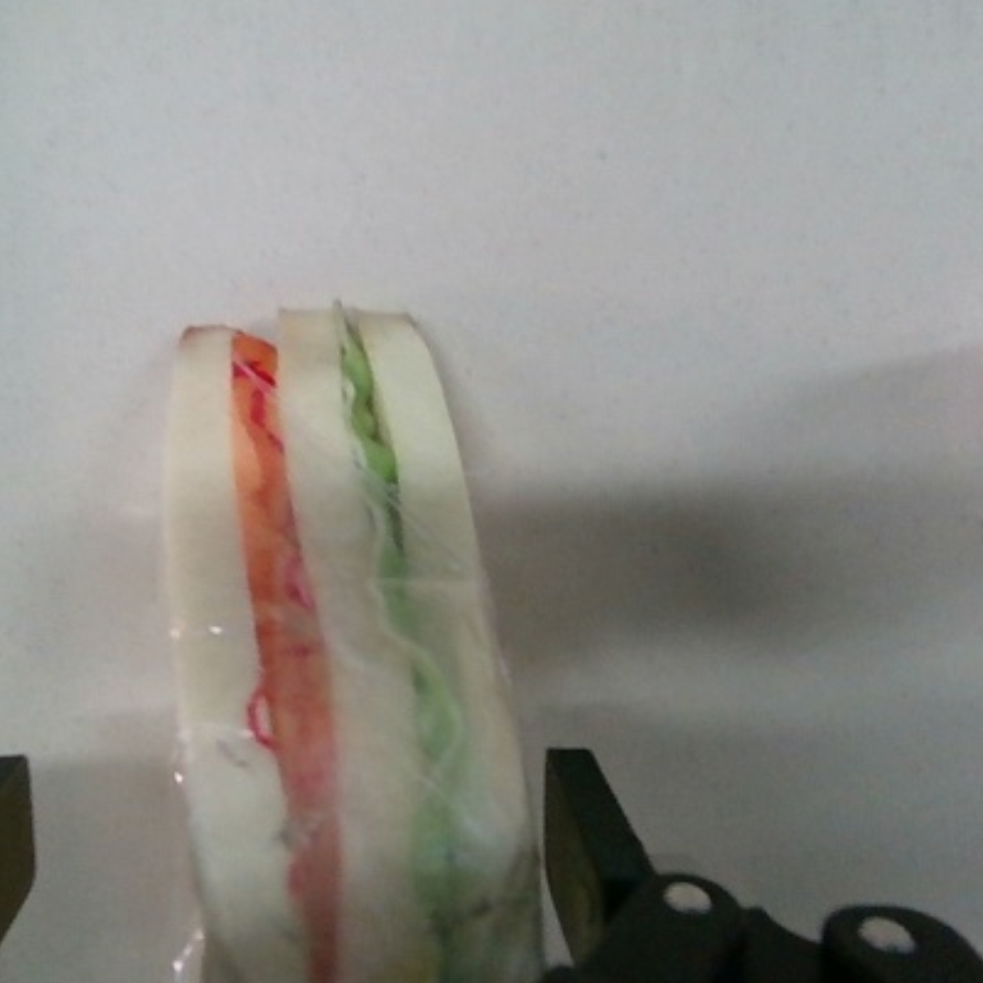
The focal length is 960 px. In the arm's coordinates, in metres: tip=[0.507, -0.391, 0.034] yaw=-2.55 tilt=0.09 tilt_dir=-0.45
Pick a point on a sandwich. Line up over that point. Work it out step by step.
Sandwich: at (337, 659)
Where the gripper would land: (280, 729)
Error right in the picture ~ 0.011 m
Error up in the picture ~ 0.022 m
Picture right, in the arm's axes = (cos(yaw), sin(yaw)) = (cos(-2.55), sin(-2.55)) = (-0.830, -0.558)
Picture up, in the arm's axes = (-sin(yaw), cos(yaw)) = (0.558, -0.830)
Move = error right * picture right + error up * picture up = 0.011 * (-0.830, -0.558) + 0.022 * (0.558, -0.830) = (0.003, -0.024) m
New position = tip + move = (0.507, -0.391) + (0.003, -0.024) = (0.510, -0.415) m
Distance to move = sqrt(0.003**2 + (-0.024)**2) = 0.024 m
Already lined up (within 0.02 m)? 0.024 >= 0.02, so no
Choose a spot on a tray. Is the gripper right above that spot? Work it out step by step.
Tray: at (738, 114)
Where the gripper would land: (280, 729)
Error right in the picture ~ 0.085 m
Error up in the picture ~ 0.109 m
Picture right, in the arm's axes = (cos(yaw), sin(yaw)) = (cos(-2.55), sin(-2.55)) = (-0.830, -0.558)
Picture up, in the arm's axes = (-sin(yaw), cos(yaw)) = (0.558, -0.830)
Move = error right * picture right + error up * picture up = 0.085 * (-0.830, -0.558) + 0.109 * (0.558, -0.830) = (-0.010, -0.138) m
New position = tip + move = (0.507, -0.391) + (-0.010, -0.138) = (0.497, -0.529) m
Distance to move = sqrt((-0.010)**2 + (-0.138)**2) = 0.138 m
Lined up (within 0.02 m)? 0.138 >= 0.02, so no
